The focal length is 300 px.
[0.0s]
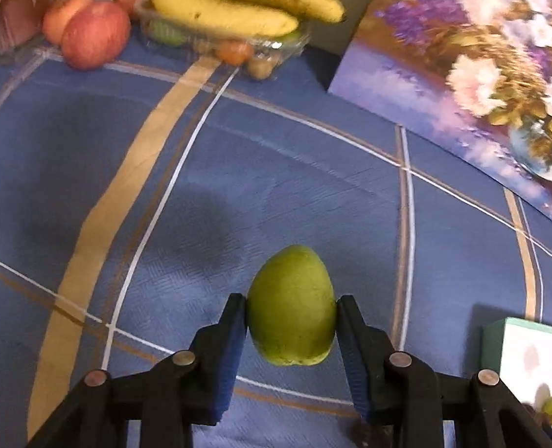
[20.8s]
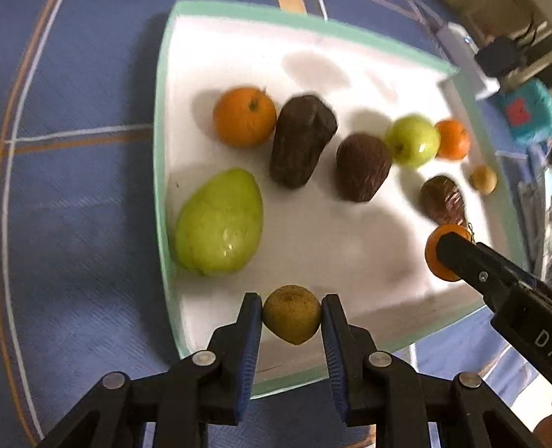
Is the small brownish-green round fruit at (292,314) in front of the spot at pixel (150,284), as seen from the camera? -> Yes.
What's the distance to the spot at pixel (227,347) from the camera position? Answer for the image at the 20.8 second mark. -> 8.3 cm.
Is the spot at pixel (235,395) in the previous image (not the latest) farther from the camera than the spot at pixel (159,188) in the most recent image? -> Yes.
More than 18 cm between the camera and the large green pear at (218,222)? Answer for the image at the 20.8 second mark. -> No.
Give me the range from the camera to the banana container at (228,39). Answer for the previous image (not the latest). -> 25.4 cm.
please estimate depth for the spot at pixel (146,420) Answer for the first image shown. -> 5.1 cm.
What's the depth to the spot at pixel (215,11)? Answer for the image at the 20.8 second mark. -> 16.3 cm.
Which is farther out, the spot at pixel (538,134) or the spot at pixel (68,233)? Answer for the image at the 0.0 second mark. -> The spot at pixel (538,134).
